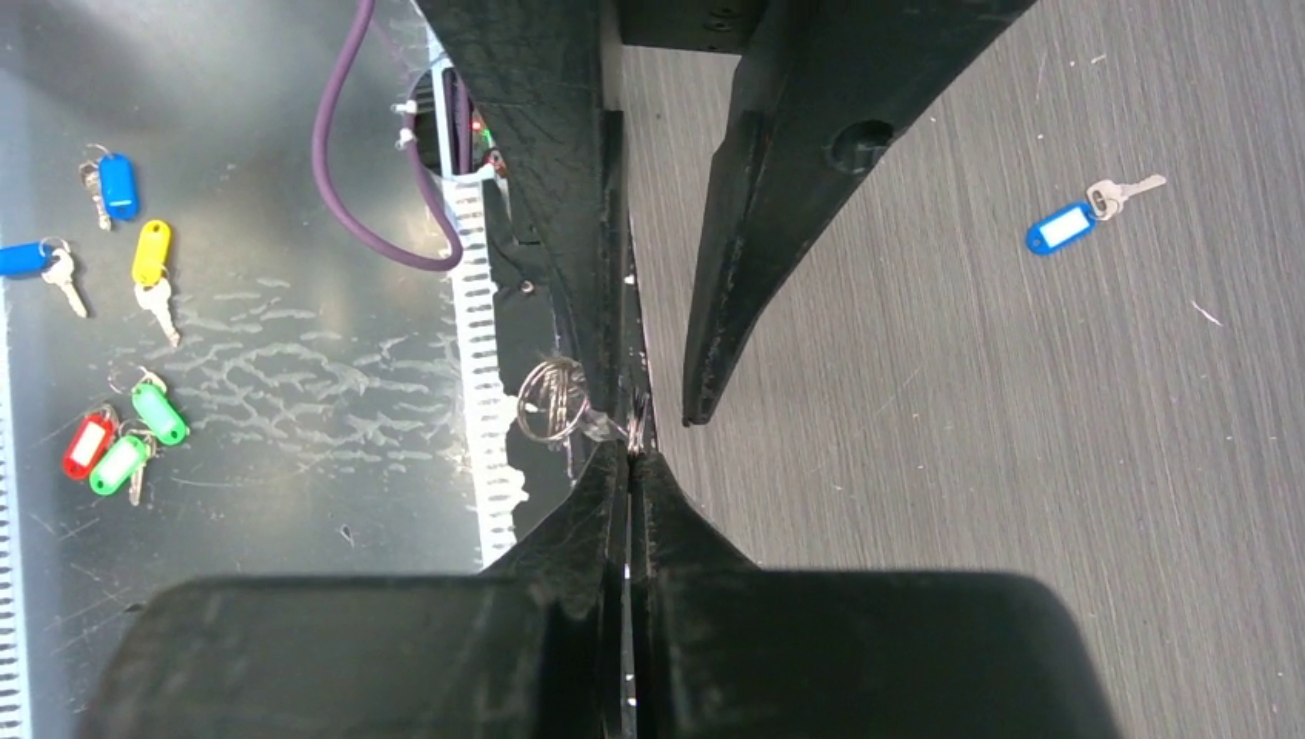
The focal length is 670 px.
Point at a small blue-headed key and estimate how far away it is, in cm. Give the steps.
Position in the image: (1071, 222)
Endpoints: (1028, 247), (1093, 212)
Apparent span = √((1093 − 1028)² + (247 − 212)²) = 74 px
Actual span ≈ 4.9 cm
Depth = focal length × actual span / apparent span = 670 × 4.9 / 74 = 44.4 cm
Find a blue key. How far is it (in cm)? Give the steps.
Position in the image: (116, 165)
Endpoints: (112, 153), (123, 219)
Apparent span = √((123 − 112)² + (219 − 153)²) = 67 px
Actual span ≈ 5.0 cm
Depth = focal length × actual span / apparent span = 670 × 5.0 / 67 = 50.0 cm
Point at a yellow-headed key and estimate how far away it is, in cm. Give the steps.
Position in the image: (156, 231)
Endpoints: (144, 285), (160, 220)
Apparent span = √((160 − 144)² + (285 − 220)²) = 67 px
Actual span ≈ 4.9 cm
Depth = focal length × actual span / apparent span = 670 × 4.9 / 67 = 49.0 cm
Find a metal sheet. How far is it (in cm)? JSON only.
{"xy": [314, 484], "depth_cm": 46.3}
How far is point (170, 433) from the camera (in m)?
0.465
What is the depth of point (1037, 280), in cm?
44.6
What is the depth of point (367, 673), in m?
0.031
